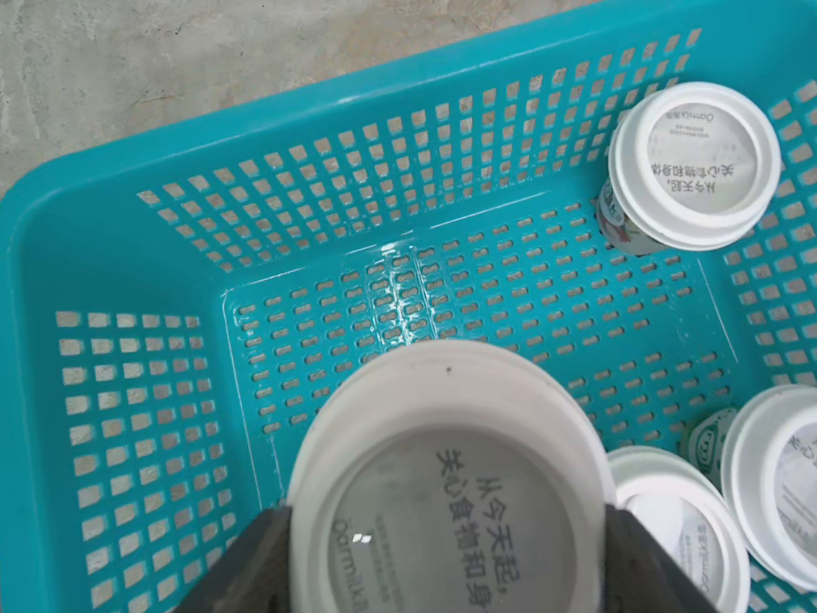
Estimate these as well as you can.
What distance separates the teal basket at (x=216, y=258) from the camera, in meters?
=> 0.250 m.
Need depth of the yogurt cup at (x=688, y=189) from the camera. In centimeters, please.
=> 22.2 cm.
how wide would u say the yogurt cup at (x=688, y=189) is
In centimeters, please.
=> 7.4 cm.
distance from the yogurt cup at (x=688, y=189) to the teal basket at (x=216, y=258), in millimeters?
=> 233 mm.
